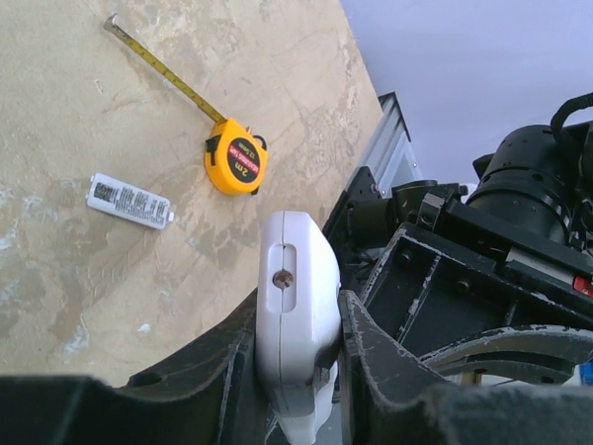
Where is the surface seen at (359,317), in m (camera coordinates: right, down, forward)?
(0.017, 0.025, 0.111)

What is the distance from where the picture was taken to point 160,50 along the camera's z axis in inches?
13.54

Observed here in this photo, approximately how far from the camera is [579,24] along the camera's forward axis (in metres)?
0.549

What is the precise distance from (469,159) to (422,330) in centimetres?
64.7

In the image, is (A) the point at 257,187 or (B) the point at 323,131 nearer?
(A) the point at 257,187

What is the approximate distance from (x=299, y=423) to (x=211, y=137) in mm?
297

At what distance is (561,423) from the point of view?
1.18 inches

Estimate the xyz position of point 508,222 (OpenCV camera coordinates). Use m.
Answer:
(0.105, 0.000, 0.202)

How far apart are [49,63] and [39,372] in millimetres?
185

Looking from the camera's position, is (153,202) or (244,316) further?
(153,202)

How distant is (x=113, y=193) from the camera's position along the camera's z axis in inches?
11.66

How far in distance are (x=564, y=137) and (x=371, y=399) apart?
0.772 ft

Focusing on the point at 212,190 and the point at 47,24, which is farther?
the point at 212,190

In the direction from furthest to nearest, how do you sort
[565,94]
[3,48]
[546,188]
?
[565,94] > [3,48] > [546,188]

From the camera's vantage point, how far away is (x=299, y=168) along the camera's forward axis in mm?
482

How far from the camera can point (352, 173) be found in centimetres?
59.0

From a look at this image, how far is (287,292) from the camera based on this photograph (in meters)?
0.104

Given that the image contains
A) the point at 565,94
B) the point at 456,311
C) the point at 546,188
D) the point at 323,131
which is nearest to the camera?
the point at 456,311

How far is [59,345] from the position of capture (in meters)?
0.261

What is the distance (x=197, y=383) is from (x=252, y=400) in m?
0.028

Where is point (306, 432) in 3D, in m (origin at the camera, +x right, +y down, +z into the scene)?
(0.003, 0.059, 0.118)

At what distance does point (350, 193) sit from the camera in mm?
567

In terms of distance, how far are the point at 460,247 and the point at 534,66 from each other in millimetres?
561
